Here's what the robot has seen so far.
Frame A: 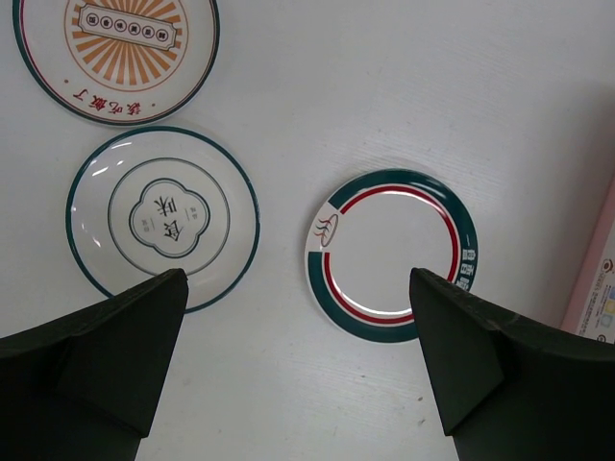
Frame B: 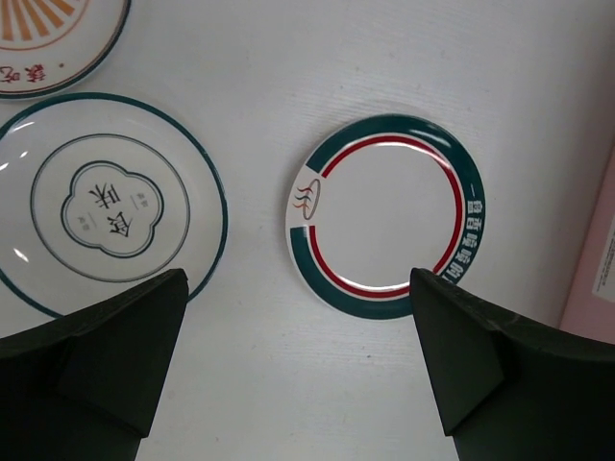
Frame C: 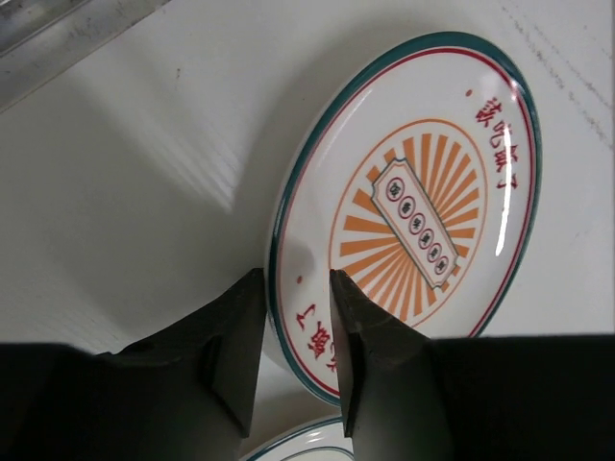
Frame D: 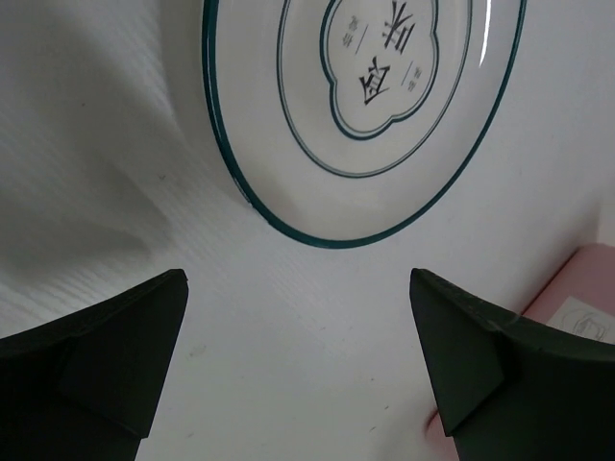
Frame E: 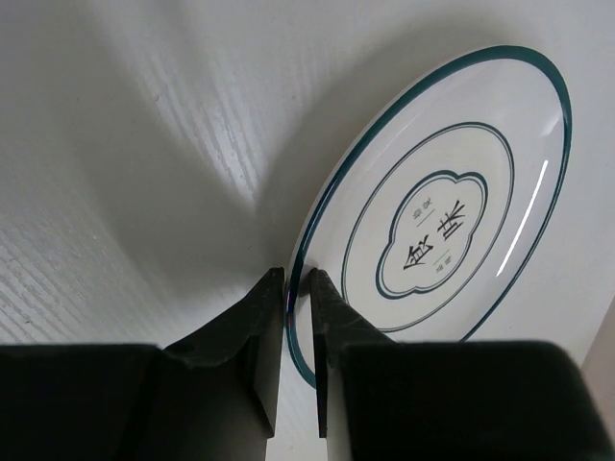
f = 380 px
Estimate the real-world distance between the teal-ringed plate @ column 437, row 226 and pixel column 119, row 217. about 5.5in
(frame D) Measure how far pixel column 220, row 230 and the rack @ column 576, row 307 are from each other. about 18.9in
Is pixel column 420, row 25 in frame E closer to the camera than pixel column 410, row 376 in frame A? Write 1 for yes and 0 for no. 1
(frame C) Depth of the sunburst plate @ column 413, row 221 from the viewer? about 7.3in
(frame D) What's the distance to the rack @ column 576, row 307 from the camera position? about 18.1in
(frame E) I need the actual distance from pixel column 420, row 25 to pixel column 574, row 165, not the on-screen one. about 7.0in
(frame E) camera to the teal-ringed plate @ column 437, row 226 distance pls about 7.3in
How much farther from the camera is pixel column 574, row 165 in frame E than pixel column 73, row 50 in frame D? 5.3in
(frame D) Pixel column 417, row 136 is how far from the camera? about 8.3in
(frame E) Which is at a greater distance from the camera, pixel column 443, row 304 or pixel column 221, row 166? pixel column 443, row 304
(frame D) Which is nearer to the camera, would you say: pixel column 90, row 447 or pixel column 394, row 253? pixel column 90, row 447
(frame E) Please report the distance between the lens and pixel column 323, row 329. about 3.4in
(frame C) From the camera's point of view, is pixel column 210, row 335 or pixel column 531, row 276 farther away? pixel column 531, row 276
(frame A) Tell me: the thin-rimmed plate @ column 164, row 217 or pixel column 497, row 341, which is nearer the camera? pixel column 497, row 341
